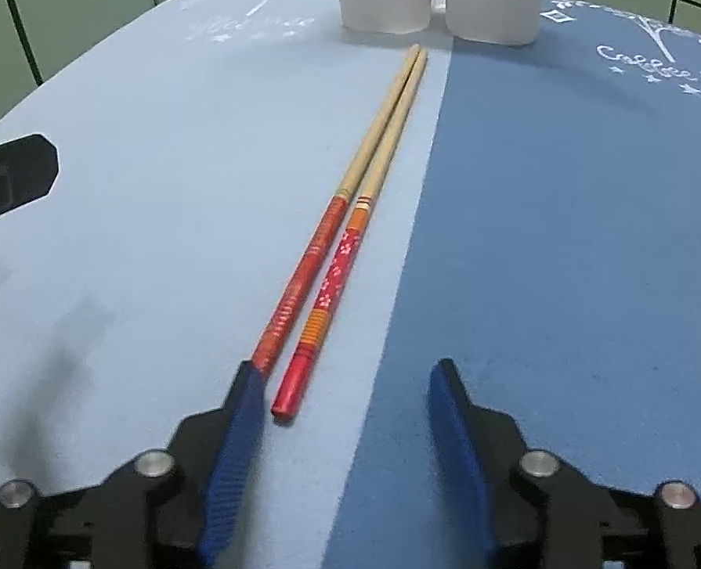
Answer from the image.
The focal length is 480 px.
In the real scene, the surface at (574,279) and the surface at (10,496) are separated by 16.5 cm, point to point.
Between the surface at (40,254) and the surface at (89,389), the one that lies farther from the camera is the surface at (40,254).
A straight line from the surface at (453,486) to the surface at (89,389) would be 11.1 cm long.
